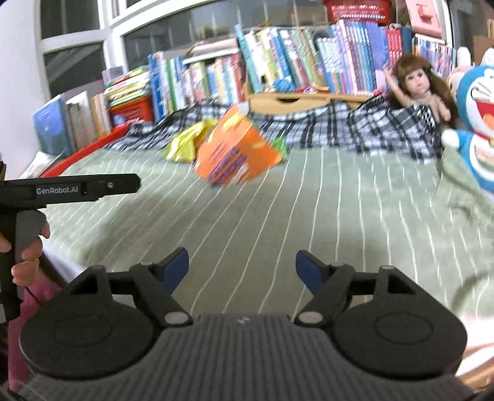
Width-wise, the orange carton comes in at 11.3 cm.
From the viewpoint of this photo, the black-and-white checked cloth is 53.5 cm away.
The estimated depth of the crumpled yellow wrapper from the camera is 40.3 cm.
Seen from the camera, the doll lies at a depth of 38.0 cm.
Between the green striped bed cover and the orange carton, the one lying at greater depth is the orange carton.
